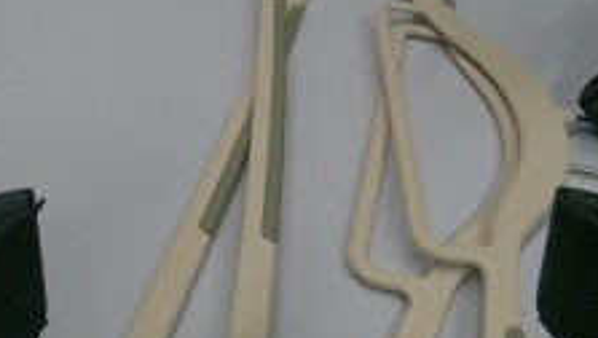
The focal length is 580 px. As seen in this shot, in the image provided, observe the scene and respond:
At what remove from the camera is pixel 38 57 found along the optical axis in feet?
0.819

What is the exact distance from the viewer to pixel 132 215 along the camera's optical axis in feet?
0.642

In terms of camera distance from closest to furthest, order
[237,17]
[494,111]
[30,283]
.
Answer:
1. [30,283]
2. [494,111]
3. [237,17]

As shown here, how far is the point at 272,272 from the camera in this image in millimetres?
188

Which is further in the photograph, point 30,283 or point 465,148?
point 465,148

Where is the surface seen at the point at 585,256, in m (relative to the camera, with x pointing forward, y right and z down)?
(0.089, 0.041, 0.013)

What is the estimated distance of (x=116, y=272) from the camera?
0.180 m

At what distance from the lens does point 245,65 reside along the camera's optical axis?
262 mm

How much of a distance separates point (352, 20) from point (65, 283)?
0.626 ft

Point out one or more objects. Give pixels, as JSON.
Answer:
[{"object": "cream hangers", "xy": [266, 264]}]

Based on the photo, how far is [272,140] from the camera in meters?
0.229

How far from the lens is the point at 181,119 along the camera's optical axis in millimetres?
233

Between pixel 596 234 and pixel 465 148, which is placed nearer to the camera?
pixel 596 234

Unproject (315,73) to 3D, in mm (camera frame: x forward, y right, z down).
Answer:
(263, 6, -42)

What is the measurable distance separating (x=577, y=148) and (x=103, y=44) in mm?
208

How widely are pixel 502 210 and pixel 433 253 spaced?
0.114 feet

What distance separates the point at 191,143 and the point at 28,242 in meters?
0.142

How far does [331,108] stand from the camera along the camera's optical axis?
248 millimetres
